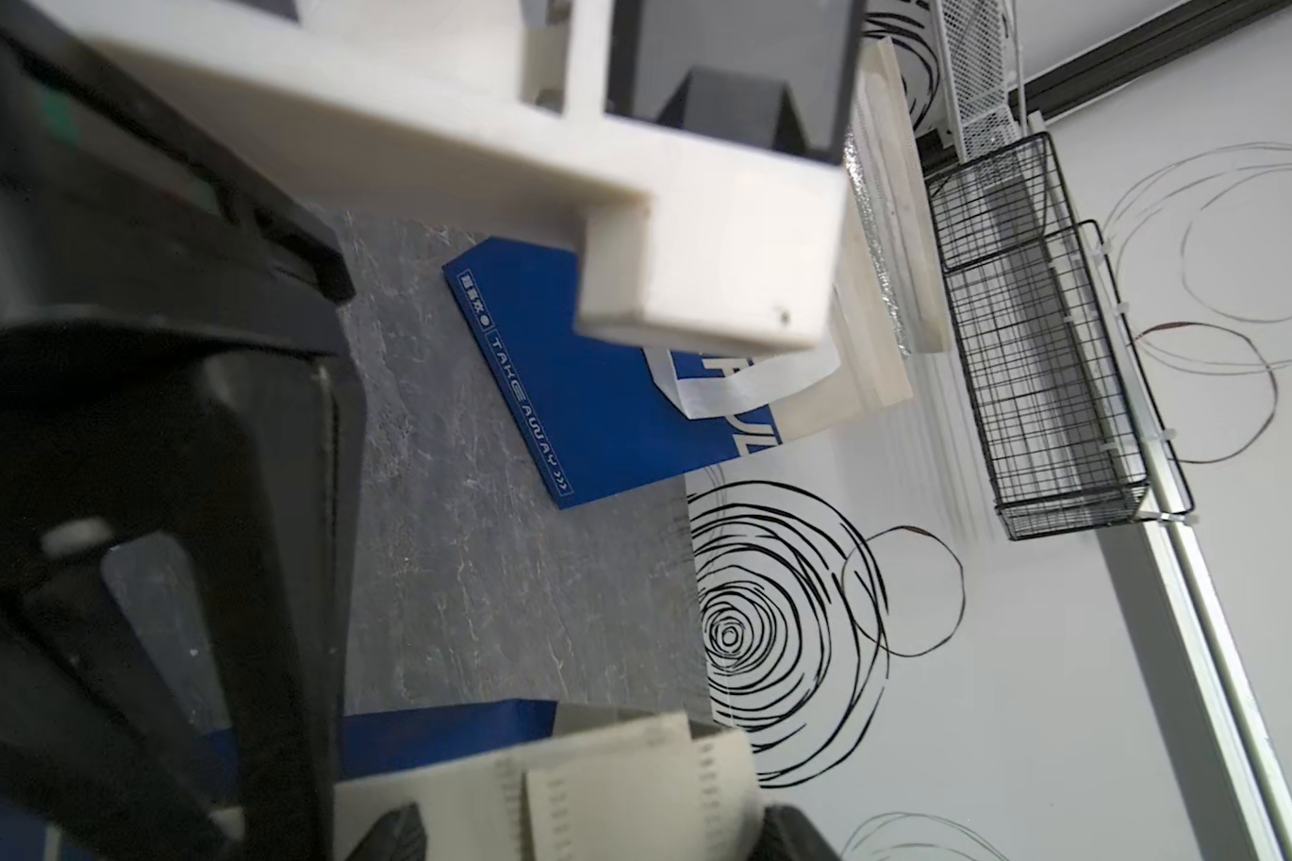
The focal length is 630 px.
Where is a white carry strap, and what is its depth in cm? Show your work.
Pixel: (778, 374)
Opposite edges: (656, 386), (840, 362)
Size in pixels = sqrt((840 - 656)**2 + (386 - 362)**2) = 186 px
Actual size ~ 11.5 cm
Depth = focal length * actual size / size in pixels = 630 * 11.5 / 186 = 39.0 cm
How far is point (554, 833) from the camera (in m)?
0.091
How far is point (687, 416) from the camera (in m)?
0.423
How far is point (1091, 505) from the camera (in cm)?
52.9
